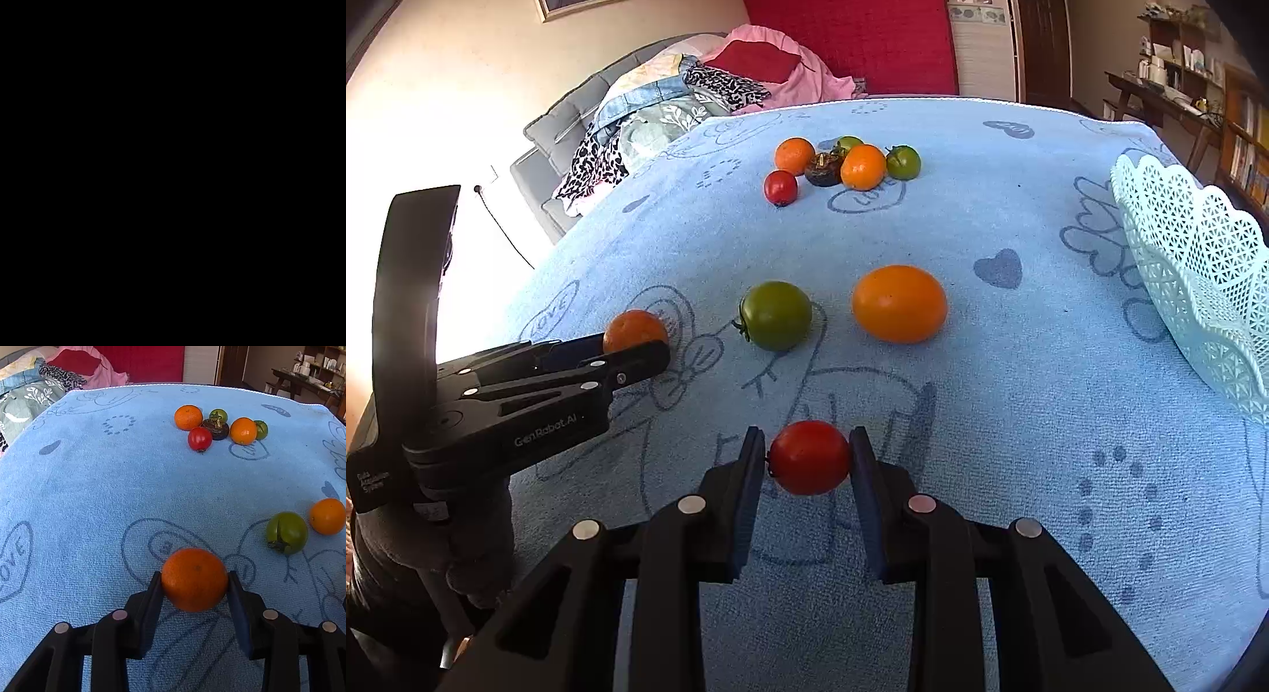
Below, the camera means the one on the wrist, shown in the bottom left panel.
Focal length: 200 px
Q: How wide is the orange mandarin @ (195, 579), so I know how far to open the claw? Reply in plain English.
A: The real-world width of the orange mandarin @ (195, 579) is close to 3.8 cm.
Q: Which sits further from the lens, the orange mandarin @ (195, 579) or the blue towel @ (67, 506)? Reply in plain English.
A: Of the pair the blue towel @ (67, 506) and the orange mandarin @ (195, 579), the one farther out is the blue towel.
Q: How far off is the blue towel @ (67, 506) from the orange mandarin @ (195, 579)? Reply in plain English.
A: Measured in 3D, the distance from the orange mandarin @ (195, 579) to the blue towel @ (67, 506) is 13.7 cm.
